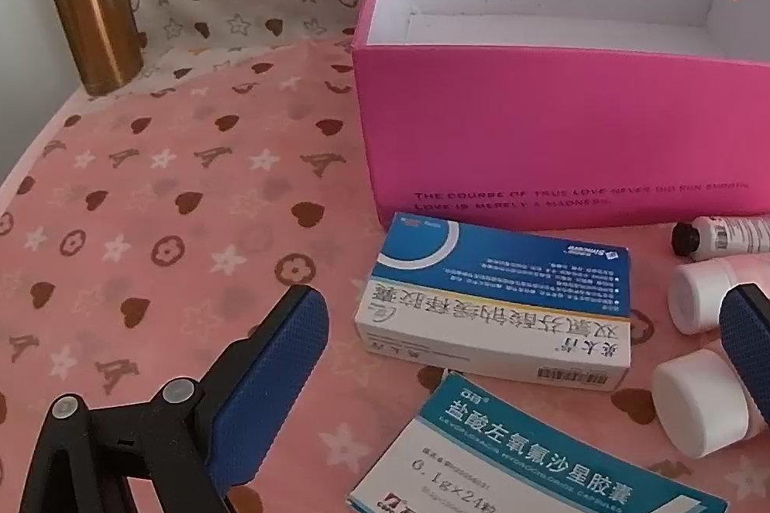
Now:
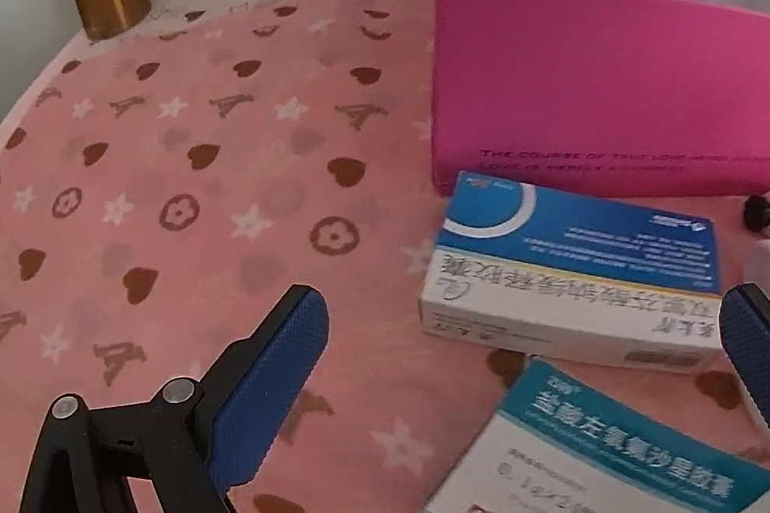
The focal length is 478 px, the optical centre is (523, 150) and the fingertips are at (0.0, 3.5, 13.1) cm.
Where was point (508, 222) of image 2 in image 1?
[432, 256]
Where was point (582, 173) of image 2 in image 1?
[508, 209]
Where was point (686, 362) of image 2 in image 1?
[597, 379]
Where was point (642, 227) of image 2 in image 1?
[556, 257]
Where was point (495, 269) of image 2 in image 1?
[418, 296]
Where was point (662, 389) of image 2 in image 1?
[580, 404]
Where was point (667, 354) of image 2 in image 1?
[575, 372]
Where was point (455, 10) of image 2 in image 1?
[377, 80]
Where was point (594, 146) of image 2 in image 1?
[517, 186]
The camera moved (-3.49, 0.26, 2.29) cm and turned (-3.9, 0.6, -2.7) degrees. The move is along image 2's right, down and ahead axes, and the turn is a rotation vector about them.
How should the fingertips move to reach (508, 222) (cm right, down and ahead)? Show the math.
Same point in image 1: (432, 256)
Lens distortion: small
Corrected for the turn = (432, 256) rotated by (3.9, -0.6, 2.7) degrees = (424, 218)
Parallax in x = 424 - 508 = -84 px
Pixels from centre = 424 - 523 = -99 px
Depth = (focal length × move right - pixels from centre × move ahead) / parallax = (478 × (-3.49) - (-99) × 2.29) / (-84) = (-1668.22 - (-226.71)) / (-84) = -1441.51 / (-84) = 17.2 cm
Right of the camera = (x - centre x) × depth / focal length = (508 - 523) × 17.2 / 478 = -0.5 cm
Down from the camera = (y - centre y) × depth / focal length = (222 - 150) × 17.2 / 478 = 2.6 cm
Offset = (right, down, depth) - fingertips = (-0.5, 2.6, 17.2) - (0.0, 3.5, 13.1) = (-0.5, -0.9, 4.1) cm
Would closing now pinch that exact spot? no
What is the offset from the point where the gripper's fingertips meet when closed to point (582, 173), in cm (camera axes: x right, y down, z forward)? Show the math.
Same point in image 1: (508, 209)
Lens distortion: small
Corrected for the turn = (508, 209) rotated by (3.9, -0.6, 2.7) degrees = (501, 175)
Parallax in x = 501 - 582 = -81 px
Pixels from centre = 501 - 523 = -22 px
Depth = (focal length × move right - pixels from centre × move ahead) / parallax = (478 × (-3.49) - (-22) × 2.29) / (-81) = (-1668.22 - (-50.38)) / (-81) = -1617.84 / (-81) = 20.0 cm
Right of the camera = (x - centre x) × depth / focal length = (582 - 523) × 20.0 / 478 = 2.5 cm
Down from the camera = (y - centre y) × depth / focal length = (173 - 150) × 20.0 / 478 = 1.0 cm
Offset = (right, down, depth) - fingertips = (2.5, 1.0, 20.0) - (0.0, 3.5, 13.1) = (2.5, -2.5, 6.9) cm
Would closing now pinch that exact spot? no
